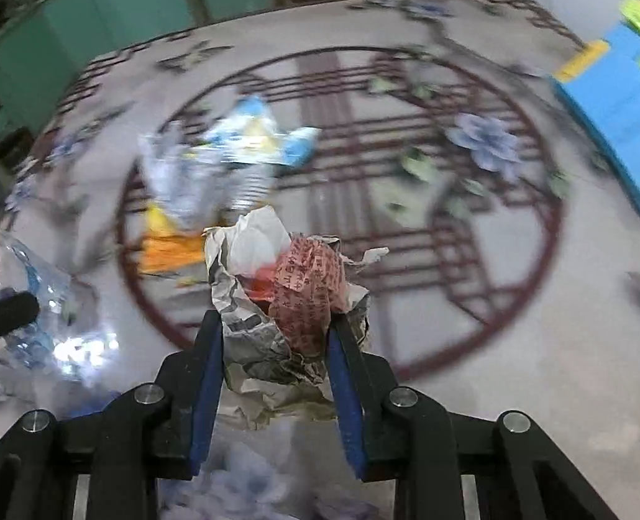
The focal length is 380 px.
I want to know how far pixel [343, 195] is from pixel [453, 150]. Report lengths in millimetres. 115mm
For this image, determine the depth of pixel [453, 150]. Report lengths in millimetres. 330mm
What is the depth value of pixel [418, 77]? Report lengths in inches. 15.7in
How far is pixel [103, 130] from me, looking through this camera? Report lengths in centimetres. 43.7cm
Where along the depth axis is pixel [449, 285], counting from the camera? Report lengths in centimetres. 26.2cm
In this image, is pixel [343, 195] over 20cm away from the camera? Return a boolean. true
